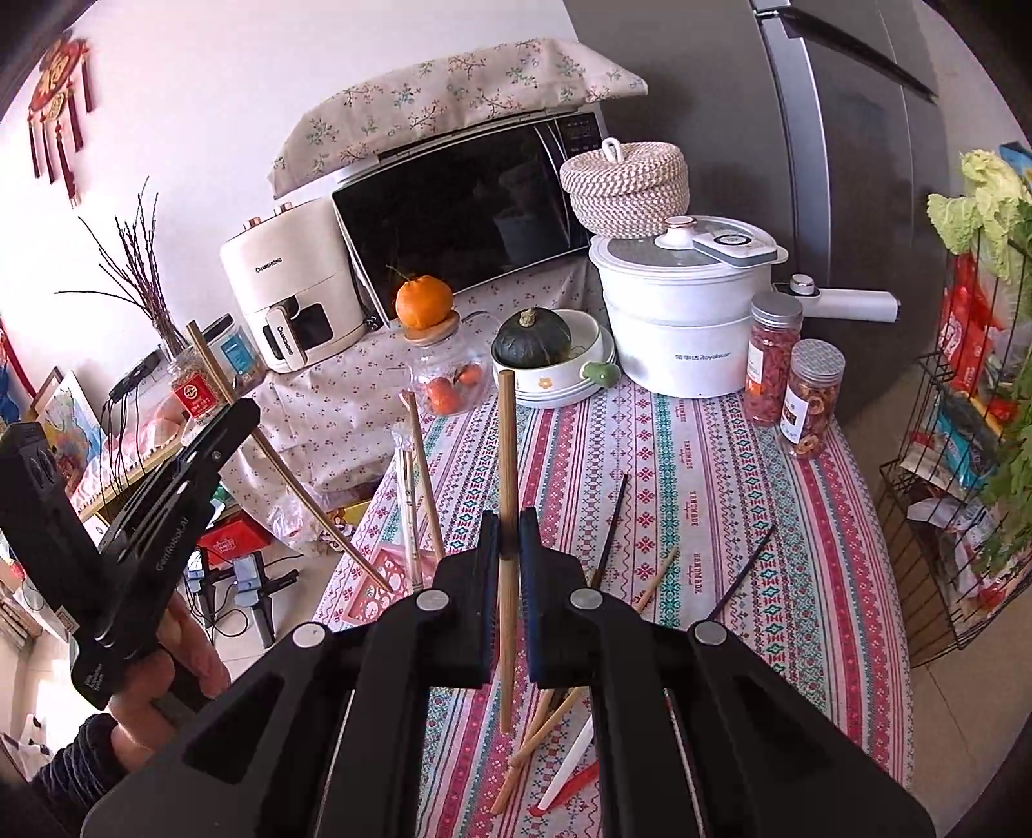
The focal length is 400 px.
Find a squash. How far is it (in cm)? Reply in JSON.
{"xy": [535, 338], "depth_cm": 49.3}
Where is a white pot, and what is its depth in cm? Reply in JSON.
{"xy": [685, 361], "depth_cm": 41.5}
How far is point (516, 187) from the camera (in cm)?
55.7
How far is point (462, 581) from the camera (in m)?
0.09
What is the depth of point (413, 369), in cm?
55.5
